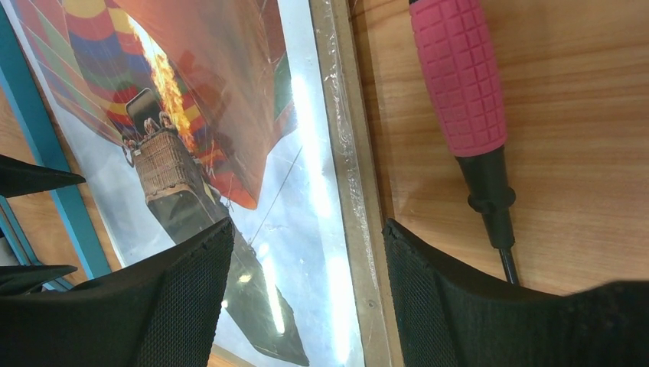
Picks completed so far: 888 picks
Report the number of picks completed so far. 888 picks
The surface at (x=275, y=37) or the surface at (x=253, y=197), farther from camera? surface at (x=253, y=197)
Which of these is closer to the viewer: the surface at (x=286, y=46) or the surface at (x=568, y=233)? surface at (x=568, y=233)
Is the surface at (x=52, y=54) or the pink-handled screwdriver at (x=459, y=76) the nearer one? pink-handled screwdriver at (x=459, y=76)
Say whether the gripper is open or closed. The gripper is open, with a gap between its dark ridged fingers.
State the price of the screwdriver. Can't tell from the photo.
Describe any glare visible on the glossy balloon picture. Bright white streaks of reflected light.
